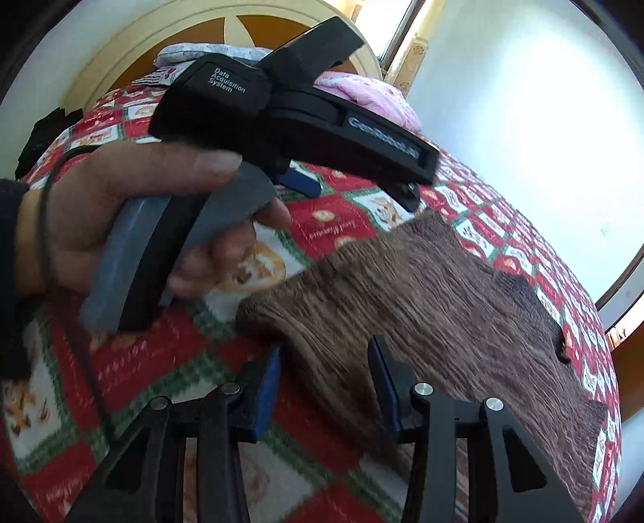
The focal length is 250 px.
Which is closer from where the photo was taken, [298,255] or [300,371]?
[300,371]

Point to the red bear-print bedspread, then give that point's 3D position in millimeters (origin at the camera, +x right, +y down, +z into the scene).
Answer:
[334,229], at (9, -39, 205)

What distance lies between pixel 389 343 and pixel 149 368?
0.421 feet

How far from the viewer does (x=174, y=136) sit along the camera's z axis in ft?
0.22

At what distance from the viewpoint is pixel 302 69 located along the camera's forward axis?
0.08 m

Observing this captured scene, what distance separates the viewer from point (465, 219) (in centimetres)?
38.7

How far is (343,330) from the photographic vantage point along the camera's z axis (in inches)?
5.23

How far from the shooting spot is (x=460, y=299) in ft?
0.62

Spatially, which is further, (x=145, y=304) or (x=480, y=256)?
(x=480, y=256)

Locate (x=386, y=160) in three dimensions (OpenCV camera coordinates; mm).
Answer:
(26, -49, 94)

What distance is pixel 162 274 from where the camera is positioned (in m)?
0.09

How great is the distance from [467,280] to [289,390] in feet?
0.64

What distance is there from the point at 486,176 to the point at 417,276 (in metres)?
2.11

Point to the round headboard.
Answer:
(121, 60)

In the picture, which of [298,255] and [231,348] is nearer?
[231,348]

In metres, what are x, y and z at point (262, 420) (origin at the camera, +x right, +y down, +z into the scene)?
(-0.019, 0.045, 0.067)

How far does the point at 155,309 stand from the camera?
3.73 inches

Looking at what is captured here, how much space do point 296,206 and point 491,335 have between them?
0.20 meters

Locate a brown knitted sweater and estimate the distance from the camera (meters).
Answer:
(443, 298), 0.182 meters

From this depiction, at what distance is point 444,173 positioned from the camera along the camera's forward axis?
0.59m
